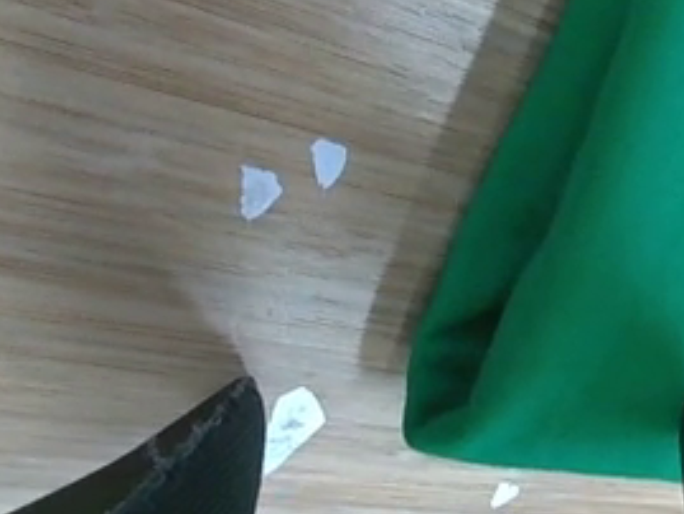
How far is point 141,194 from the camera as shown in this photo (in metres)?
0.14

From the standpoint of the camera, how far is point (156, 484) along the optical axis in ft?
0.35

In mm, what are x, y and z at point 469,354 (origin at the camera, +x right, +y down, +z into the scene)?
(20, 15, 153)

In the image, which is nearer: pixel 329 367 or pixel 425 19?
pixel 425 19

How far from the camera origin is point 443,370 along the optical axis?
0.15 metres

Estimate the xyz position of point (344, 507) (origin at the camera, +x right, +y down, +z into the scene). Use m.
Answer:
(0.001, 0.042, 0.170)

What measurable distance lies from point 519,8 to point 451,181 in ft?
0.09

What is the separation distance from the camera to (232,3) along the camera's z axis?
0.13 m

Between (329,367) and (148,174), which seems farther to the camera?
(329,367)

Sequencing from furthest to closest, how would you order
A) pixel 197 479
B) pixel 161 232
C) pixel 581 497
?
pixel 581 497 > pixel 161 232 > pixel 197 479

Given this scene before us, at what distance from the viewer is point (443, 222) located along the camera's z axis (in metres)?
0.15

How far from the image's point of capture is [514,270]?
0.15 metres

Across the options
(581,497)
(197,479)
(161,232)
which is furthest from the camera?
(581,497)

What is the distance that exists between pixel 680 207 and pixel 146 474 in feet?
0.27

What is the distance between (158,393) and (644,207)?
2.95 inches

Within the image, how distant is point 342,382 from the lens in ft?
0.52

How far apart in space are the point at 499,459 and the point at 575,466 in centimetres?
1.4

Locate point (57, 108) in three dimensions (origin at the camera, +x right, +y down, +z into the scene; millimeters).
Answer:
(-34, -18, 127)

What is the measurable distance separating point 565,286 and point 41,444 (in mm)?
77

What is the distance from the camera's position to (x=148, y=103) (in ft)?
0.42

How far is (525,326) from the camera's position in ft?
0.47

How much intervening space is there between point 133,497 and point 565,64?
83mm
